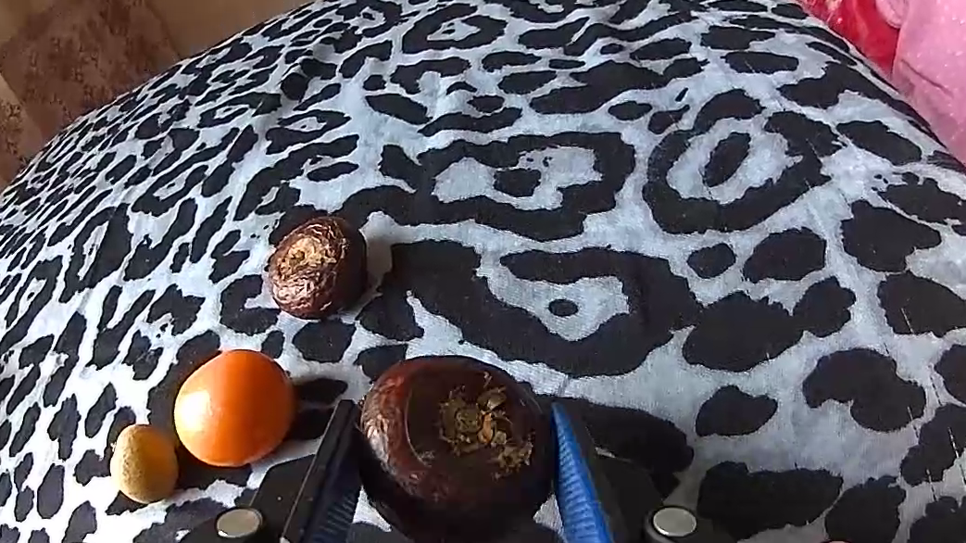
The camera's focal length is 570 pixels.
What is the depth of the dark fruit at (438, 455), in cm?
11.3
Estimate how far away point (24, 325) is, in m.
0.294
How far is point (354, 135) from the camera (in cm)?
28.4
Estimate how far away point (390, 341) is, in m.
0.191
